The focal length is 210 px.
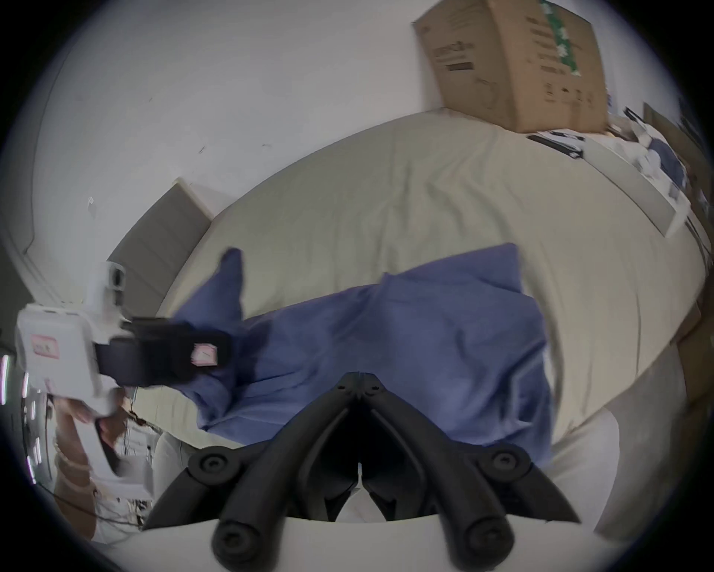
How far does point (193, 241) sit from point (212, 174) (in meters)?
0.41

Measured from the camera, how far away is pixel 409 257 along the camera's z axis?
0.27 metres

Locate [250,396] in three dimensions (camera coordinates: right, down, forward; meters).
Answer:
(-0.122, 0.127, 0.203)

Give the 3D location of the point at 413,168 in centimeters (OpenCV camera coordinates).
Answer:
(12.4, -25.8, 40.7)

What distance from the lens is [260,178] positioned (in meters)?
1.03

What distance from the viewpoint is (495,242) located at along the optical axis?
0.22 meters

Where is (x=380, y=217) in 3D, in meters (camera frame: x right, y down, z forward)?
(0.039, -0.115, 0.340)

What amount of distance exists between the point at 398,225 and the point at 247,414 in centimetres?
32.6

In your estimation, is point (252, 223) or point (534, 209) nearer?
point (534, 209)

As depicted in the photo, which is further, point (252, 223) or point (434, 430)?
point (252, 223)

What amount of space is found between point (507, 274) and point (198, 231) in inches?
55.10

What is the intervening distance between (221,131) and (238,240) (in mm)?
788

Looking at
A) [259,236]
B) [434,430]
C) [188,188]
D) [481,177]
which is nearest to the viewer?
[434,430]

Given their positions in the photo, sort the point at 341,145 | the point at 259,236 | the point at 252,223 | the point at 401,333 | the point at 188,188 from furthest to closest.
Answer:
the point at 188,188 → the point at 341,145 → the point at 252,223 → the point at 259,236 → the point at 401,333

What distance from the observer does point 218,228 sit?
85.2 cm

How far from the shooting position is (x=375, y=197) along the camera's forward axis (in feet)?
1.26

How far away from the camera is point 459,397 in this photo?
133 millimetres

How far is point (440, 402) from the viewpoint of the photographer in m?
0.14

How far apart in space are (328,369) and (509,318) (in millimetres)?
178

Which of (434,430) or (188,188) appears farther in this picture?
(188,188)

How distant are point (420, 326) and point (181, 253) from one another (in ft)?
4.00

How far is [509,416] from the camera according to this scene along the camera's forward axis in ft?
0.36

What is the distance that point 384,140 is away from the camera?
0.62 m
